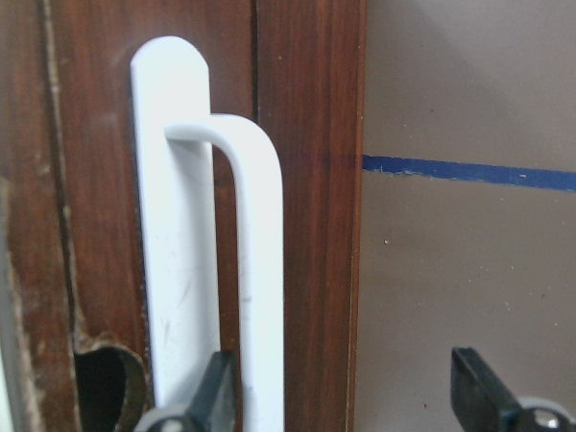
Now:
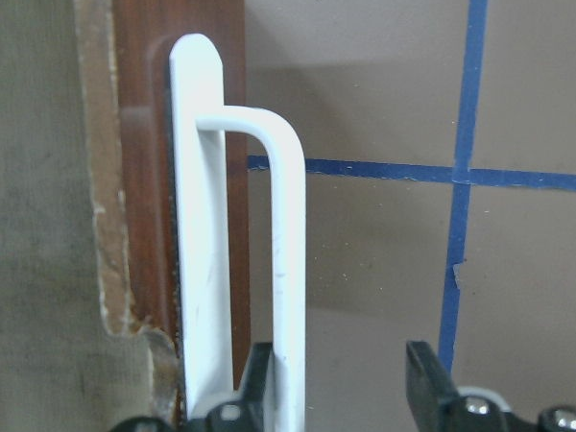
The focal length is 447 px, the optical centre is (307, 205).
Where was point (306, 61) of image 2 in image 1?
[471, 47]
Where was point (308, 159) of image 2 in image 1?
[465, 165]
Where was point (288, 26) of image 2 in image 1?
[450, 4]
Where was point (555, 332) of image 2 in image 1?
out of view
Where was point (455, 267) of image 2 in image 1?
out of view
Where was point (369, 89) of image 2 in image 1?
[555, 81]
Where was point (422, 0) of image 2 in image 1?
out of view
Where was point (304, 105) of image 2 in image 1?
[465, 100]
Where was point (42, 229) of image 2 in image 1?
hidden
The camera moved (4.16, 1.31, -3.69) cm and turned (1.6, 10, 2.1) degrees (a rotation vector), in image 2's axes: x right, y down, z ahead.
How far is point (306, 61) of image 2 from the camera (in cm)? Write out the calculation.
Same point in image 1: (471, 47)
Lens distortion: small
With the camera's turn undone = (471, 47) rotated by (-1.6, -10, -2.1) degrees = (381, 63)
Parallax in x = 381 - 306 = 75 px
Pixels from centre = 381 - 307 = 74 px
Depth = (focal length * move right - pixels from centre * move ahead) / parallax = (447 * 4.16 - 74 * (-3.69)) / 75 = (1859.52 - (-273.06)) / 75 = 2132.58 / 75 = 28.4 cm
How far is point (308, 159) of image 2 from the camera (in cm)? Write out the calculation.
Same point in image 1: (465, 165)
Lens distortion: small
With the camera's turn undone = (465, 165) rotated by (-1.6, -10, -2.1) degrees = (380, 175)
Parallax in x = 380 - 308 = 72 px
Pixels from centre = 380 - 307 = 73 px
Depth = (focal length * move right - pixels from centre * move ahead) / parallax = (447 * 4.16 - 73 * (-3.69)) / 72 = (1859.52 - (-269.37)) / 72 = 2128.89 / 72 = 29.6 cm
